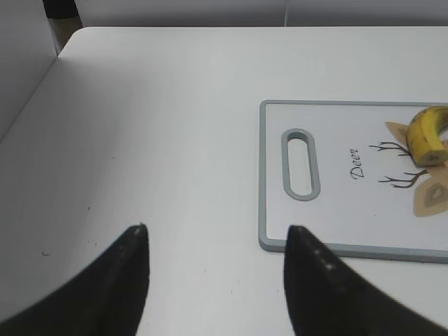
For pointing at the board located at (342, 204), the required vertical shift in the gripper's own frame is down.
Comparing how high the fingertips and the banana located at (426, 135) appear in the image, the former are lower.
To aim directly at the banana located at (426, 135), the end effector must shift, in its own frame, down.
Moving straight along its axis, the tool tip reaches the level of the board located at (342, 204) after 26 cm.
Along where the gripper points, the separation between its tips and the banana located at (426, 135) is 30 cm.
